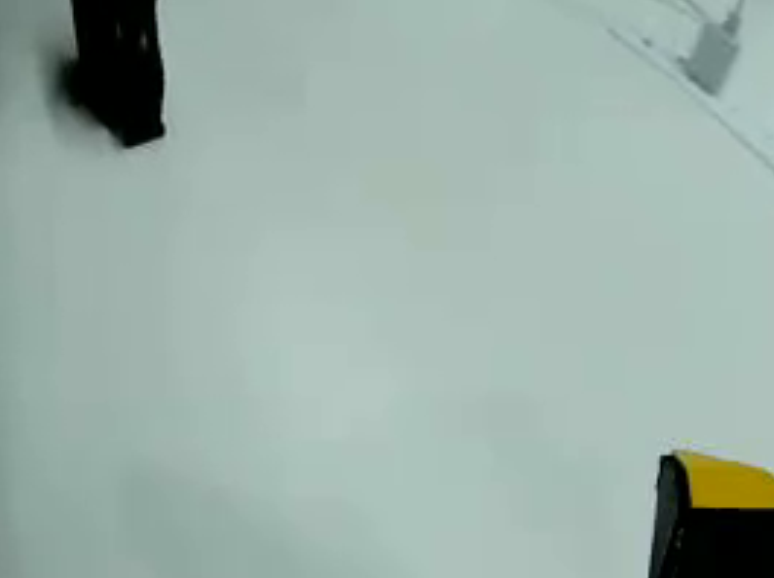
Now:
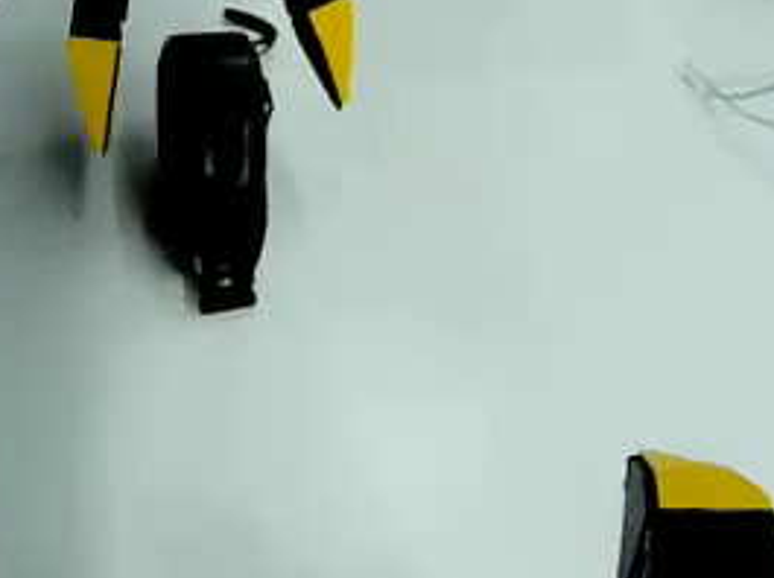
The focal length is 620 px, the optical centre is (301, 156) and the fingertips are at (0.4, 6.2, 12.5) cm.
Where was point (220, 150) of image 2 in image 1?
[125, 21]
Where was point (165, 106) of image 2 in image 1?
[79, 7]
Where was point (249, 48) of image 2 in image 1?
out of view
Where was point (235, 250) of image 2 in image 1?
[142, 105]
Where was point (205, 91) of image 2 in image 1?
out of view
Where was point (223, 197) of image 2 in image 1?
[130, 63]
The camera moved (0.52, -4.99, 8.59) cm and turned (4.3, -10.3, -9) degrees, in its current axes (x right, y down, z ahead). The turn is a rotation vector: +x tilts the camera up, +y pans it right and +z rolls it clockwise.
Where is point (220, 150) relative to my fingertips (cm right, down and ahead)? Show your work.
Match in image 1: (125, 21)
Lens distortion: too large to triangulate
Depth by eye ≈ 24.8 cm
Right of the camera = (x - centre x) · depth / focal length = (220 - 301) · 24.8 / 620 = -3.2 cm
Down from the camera = (y - centre y) · depth / focal length = (150 - 156) · 24.8 / 620 = -0.2 cm
Offset = (right, down, depth) - fingertips = (-3.2, -0.2, 24.8) - (0.4, 6.2, 12.5) = (-3.6, -6.4, 12.3) cm
Is that point where the fingertips would close? no
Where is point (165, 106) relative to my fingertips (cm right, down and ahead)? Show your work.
Match in image 1: (79, 7)
Lens distortion: too large to triangulate
Depth by eye ≈ 26.4 cm
Right of the camera = (x - centre x) · depth / focal length = (165 - 301) · 26.4 / 620 = -5.8 cm
Down from the camera = (y - centre y) · depth / focal length = (106 - 156) · 26.4 / 620 = -2.1 cm
Offset = (right, down, depth) - fingertips = (-5.8, -2.1, 26.4) - (0.4, 6.2, 12.5) = (-6.2, -8.3, 13.9) cm
Is that point where the fingertips would close? no
